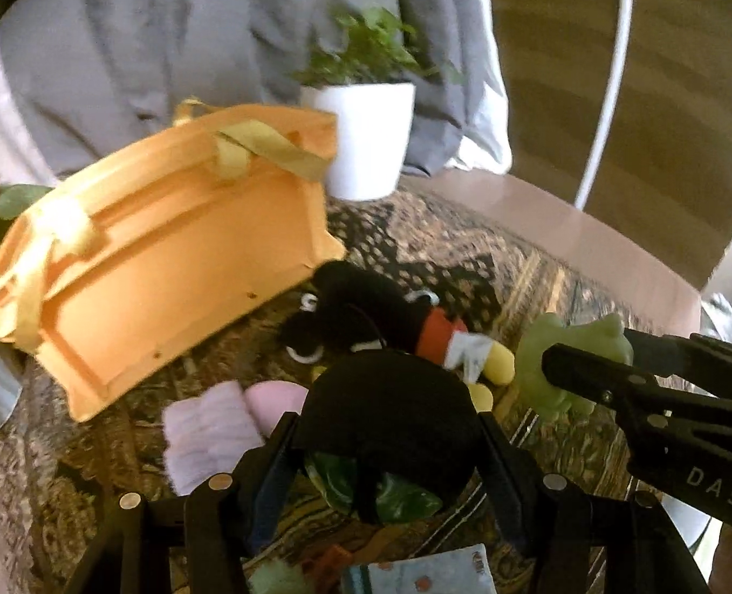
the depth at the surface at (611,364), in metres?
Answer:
Around 0.100 m.
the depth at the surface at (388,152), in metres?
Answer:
Around 0.386 m.
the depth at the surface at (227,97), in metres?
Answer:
Around 0.346 m.
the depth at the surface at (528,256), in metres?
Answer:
Around 0.334 m.
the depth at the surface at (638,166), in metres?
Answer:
Around 0.330 m.
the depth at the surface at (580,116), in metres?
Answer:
Around 0.368 m.
